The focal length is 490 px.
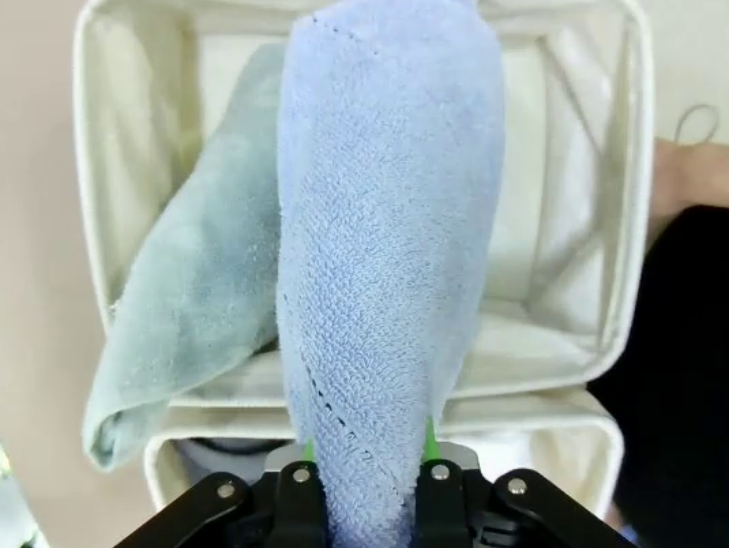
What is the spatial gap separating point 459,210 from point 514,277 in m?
0.24

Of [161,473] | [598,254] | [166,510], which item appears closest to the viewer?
[166,510]

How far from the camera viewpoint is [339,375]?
0.375 feet

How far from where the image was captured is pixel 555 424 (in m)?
0.25

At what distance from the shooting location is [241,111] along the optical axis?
264mm

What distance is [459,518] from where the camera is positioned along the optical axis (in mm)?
88

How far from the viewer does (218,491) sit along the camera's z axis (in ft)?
0.32

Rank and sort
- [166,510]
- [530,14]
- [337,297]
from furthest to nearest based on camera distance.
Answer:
1. [530,14]
2. [337,297]
3. [166,510]

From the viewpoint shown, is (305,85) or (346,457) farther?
(305,85)

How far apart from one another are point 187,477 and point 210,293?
0.15 metres

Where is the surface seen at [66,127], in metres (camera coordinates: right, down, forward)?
(-0.235, -0.114, 0.329)

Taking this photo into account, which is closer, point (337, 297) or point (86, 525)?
point (337, 297)

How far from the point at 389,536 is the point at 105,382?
4.99 inches

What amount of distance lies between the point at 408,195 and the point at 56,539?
0.62 metres

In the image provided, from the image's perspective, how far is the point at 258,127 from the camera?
254mm

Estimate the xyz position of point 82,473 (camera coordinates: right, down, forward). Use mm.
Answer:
(-292, 205, 426)

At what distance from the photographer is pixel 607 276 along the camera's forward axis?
27.3cm

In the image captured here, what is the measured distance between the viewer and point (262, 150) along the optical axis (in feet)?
0.81

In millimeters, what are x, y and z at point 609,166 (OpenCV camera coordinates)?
(149, -65, 272)

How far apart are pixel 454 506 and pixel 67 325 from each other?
397 millimetres

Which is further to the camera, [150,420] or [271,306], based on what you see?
[271,306]

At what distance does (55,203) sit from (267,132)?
0.728ft

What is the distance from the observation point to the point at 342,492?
4.05 inches
